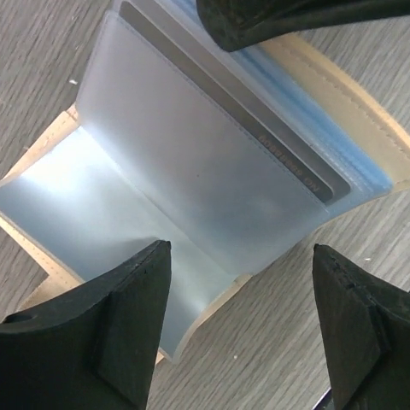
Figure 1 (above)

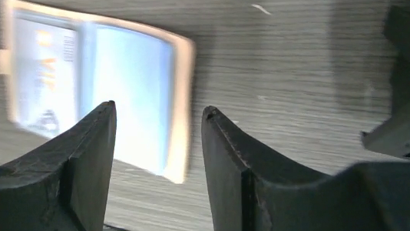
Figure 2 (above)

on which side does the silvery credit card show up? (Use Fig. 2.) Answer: left
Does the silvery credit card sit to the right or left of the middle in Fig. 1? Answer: right
